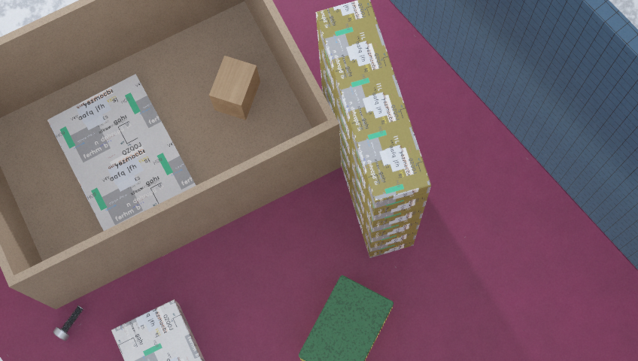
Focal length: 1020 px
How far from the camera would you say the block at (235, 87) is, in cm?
121 cm
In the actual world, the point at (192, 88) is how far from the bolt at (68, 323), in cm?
32 cm
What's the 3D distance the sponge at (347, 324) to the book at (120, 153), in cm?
35 cm
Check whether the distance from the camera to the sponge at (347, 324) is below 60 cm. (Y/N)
N
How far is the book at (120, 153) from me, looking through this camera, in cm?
124 cm
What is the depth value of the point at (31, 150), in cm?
125 cm
